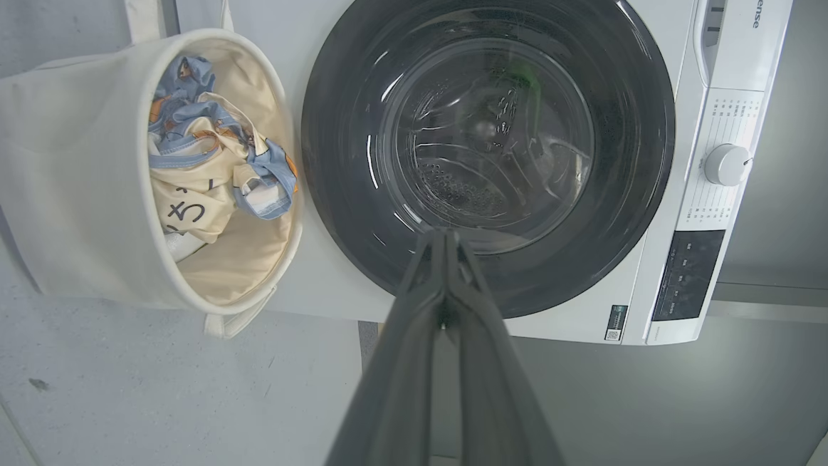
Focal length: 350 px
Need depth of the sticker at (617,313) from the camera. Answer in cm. Looks like 53.4 cm.
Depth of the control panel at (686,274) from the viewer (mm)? Roughly 500 mm from the viewpoint.
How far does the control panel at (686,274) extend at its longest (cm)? It's about 33.7 cm long.
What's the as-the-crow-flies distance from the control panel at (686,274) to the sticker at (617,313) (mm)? ~115 mm
